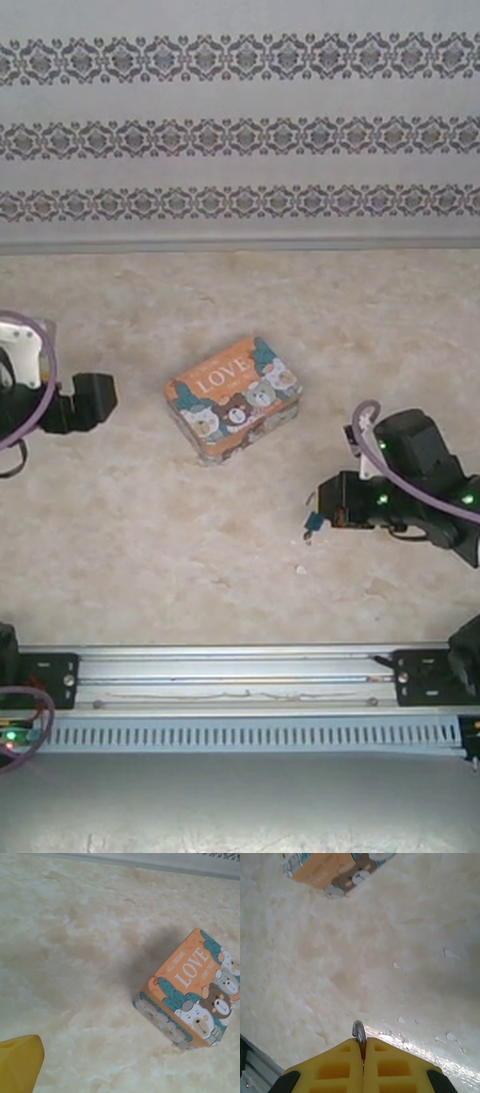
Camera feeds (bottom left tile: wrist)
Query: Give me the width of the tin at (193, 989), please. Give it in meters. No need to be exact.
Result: approx. 0.13m
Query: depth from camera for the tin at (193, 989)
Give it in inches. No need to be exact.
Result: approx. 12in
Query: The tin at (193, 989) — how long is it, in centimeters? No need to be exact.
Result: approx. 18cm
